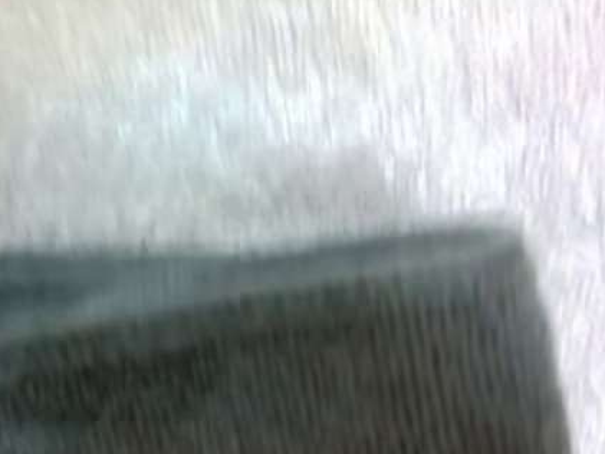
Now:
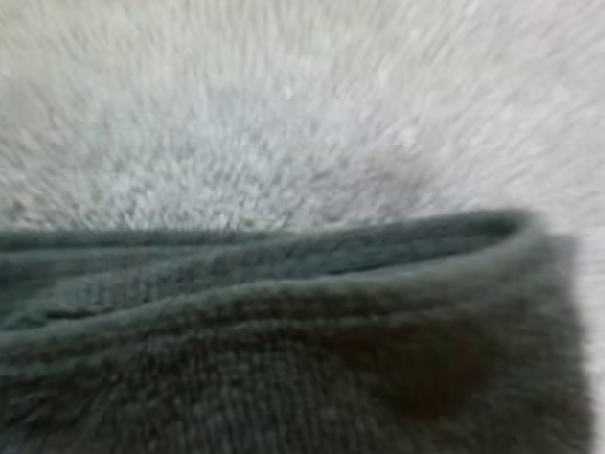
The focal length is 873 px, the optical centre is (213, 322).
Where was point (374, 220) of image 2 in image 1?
[358, 231]
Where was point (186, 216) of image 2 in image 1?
[199, 227]
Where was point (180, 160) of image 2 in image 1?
[193, 185]
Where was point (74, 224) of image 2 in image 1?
[105, 233]
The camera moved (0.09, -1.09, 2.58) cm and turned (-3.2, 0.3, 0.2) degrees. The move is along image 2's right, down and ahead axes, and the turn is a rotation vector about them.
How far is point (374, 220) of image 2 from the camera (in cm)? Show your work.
In image 1: (358, 231)
Lens distortion: small
With the camera's turn undone = (358, 231) rotated by (3.2, -0.3, -0.2) degrees = (354, 181)
Disparity in y = 181 - 220 = -39 px
Pixels from centre = 181 - 322 = -141 px
Depth = (focal length * move down - pixels from centre * move ahead) / disparity = (873 * (-1.09) - (-141) * 2.58) / (-39) = (-951.57 - (-363.78)) / (-39) = -587.79 / (-39) = 15.1 cm
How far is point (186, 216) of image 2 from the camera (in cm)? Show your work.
In image 1: (199, 227)
Lens distortion: small
With the camera's turn undone = (199, 227) rotated by (3.2, -0.3, -0.2) degrees = (194, 177)
Disparity in y = 177 - 216 = -39 px
Pixels from centre = 177 - 322 = -145 px
Depth = (focal length * move down - pixels from centre * move ahead) / disparity = (873 * (-1.09) - (-145) * 2.58) / (-39) = (-951.57 - (-374.1)) / (-39) = -577.47 / (-39) = 14.8 cm
